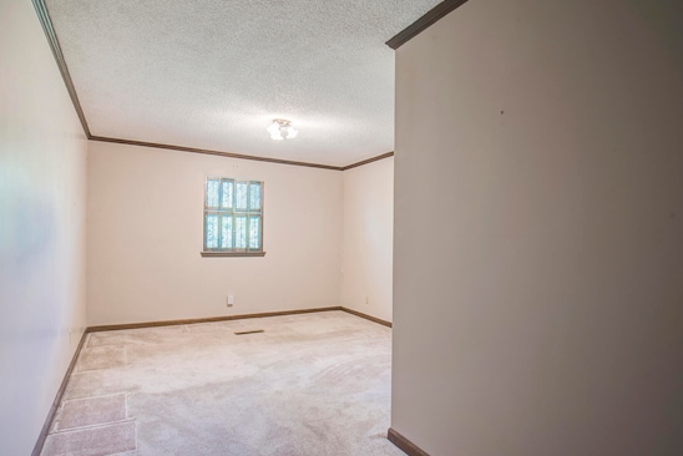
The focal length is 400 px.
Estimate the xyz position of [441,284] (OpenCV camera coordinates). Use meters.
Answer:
(0.50, 0.29, 2.02)

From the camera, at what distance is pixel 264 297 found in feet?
19.2

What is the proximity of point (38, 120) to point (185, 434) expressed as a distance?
191 centimetres

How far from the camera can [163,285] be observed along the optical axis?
16.8 ft

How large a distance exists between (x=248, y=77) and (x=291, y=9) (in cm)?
96

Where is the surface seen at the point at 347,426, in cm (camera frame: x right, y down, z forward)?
(3, 124, 249)

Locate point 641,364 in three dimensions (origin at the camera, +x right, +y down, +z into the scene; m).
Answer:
(0.94, 0.43, 1.27)

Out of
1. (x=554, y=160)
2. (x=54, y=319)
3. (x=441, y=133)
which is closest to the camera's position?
(x=554, y=160)

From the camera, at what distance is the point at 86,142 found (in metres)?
4.44

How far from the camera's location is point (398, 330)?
2312 mm

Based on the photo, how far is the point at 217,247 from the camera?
5508 mm

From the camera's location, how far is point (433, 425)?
204 centimetres

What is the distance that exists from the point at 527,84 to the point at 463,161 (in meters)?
0.42

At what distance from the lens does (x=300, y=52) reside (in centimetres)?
256

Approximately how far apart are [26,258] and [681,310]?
2.53m

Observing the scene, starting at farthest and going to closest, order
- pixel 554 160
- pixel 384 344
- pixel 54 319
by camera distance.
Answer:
pixel 384 344, pixel 54 319, pixel 554 160

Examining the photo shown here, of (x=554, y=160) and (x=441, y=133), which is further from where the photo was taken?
(x=441, y=133)

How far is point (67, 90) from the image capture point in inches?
119

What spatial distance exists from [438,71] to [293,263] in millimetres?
4400

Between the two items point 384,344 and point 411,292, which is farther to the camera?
point 384,344

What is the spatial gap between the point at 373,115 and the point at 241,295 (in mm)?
3242

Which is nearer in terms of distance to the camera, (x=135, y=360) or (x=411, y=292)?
(x=411, y=292)

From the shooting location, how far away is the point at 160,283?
5092mm
